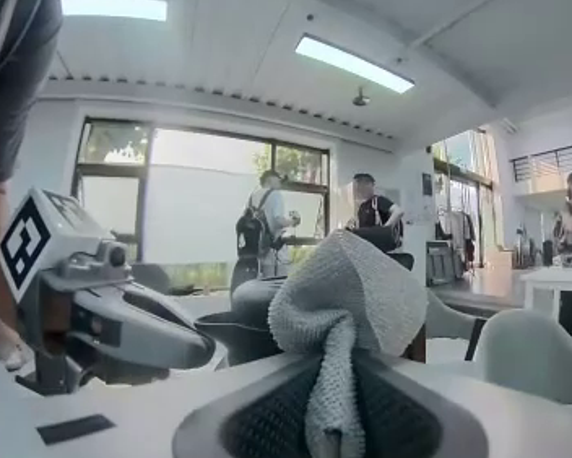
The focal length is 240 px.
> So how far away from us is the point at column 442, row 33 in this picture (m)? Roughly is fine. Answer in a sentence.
The point at column 442, row 33 has a depth from the camera of 1.60 meters.
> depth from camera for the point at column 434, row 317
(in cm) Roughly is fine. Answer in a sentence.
The distance between the lens and the point at column 434, row 317 is 97 centimeters.
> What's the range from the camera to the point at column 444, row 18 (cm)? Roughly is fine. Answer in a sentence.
Relative to the camera, the point at column 444, row 18 sits at a depth of 144 centimeters.
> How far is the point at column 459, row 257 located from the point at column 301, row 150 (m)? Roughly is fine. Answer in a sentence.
The vector from the point at column 459, row 257 to the point at column 301, row 150 has a length of 3.60 meters.
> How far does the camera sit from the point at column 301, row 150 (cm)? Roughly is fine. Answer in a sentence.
Along the camera's viewing axis, the point at column 301, row 150 is 376 centimeters out.
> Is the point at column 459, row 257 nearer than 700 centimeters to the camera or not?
yes
